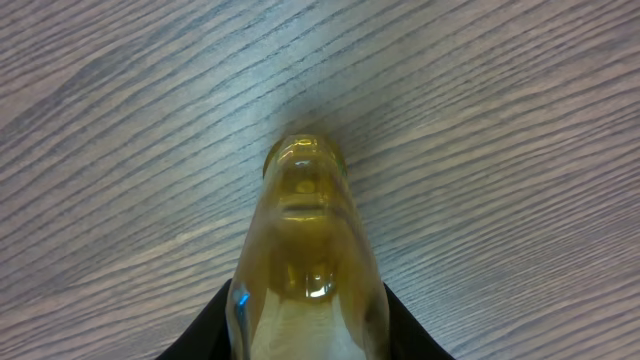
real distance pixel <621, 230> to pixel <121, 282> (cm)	34.9
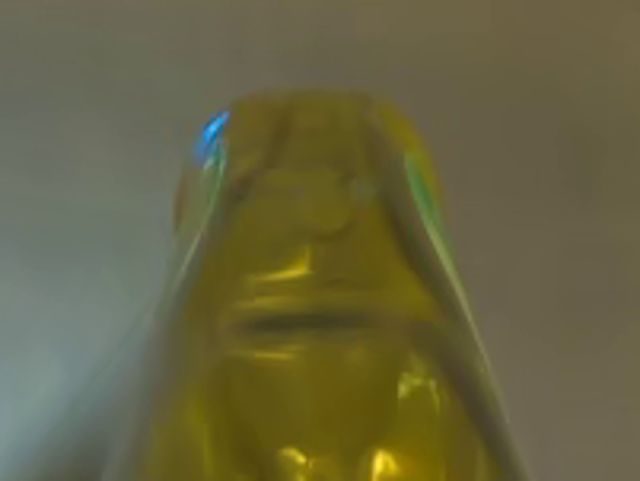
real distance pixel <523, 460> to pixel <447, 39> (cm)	18.5
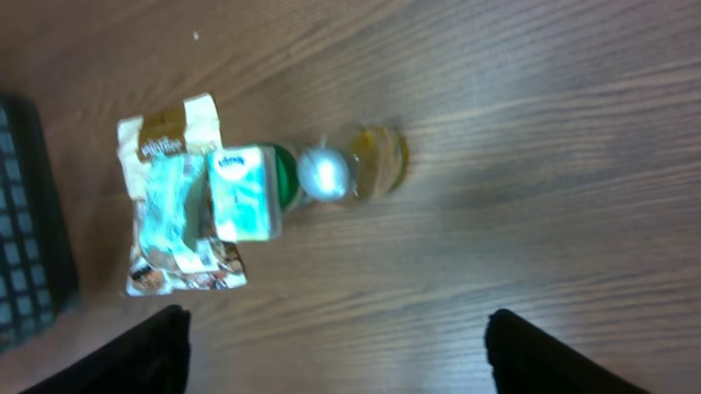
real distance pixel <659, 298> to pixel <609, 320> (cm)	4.1
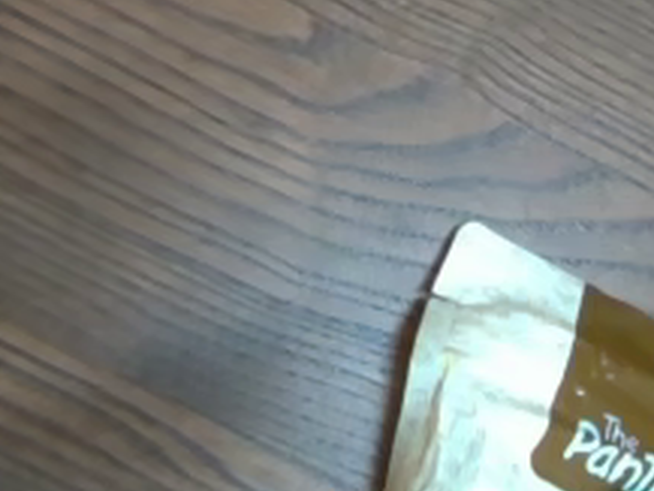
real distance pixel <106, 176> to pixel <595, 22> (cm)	16.0
